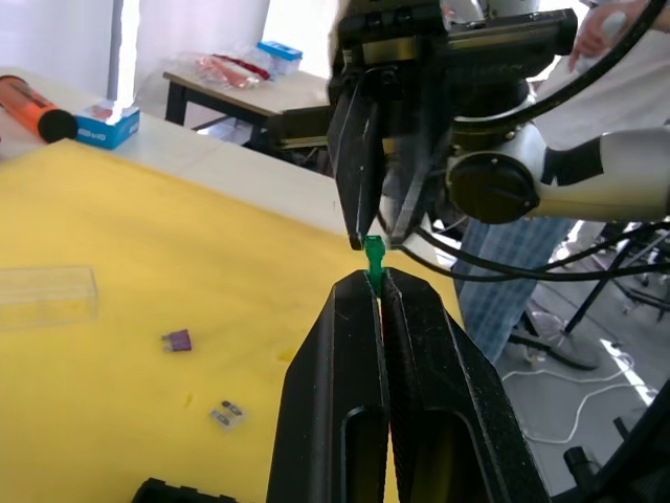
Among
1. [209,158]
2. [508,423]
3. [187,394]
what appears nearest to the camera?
[508,423]

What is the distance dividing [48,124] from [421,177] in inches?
22.67

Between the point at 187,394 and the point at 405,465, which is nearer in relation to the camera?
the point at 405,465

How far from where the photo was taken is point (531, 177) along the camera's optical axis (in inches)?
11.06

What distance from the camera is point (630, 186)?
0.282 m

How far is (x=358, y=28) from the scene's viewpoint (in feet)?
0.447

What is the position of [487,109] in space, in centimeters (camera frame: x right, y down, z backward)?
(8.6, -7.9, -23.3)

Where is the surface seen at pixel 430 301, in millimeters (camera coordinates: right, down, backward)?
(18, 10, -77)

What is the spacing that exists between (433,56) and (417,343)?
4.35 inches

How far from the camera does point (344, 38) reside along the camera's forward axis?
139 millimetres

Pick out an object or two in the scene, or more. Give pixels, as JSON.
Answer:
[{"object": "clear cover", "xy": [48, 298]}]

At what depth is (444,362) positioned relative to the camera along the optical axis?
0.064 m

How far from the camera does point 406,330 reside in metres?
0.070

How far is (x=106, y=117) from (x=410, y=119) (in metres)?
0.569

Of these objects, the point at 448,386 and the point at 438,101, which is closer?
the point at 448,386

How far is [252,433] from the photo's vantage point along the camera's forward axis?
10.05 inches

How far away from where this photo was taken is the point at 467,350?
0.223 feet

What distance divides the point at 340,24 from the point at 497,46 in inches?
2.10
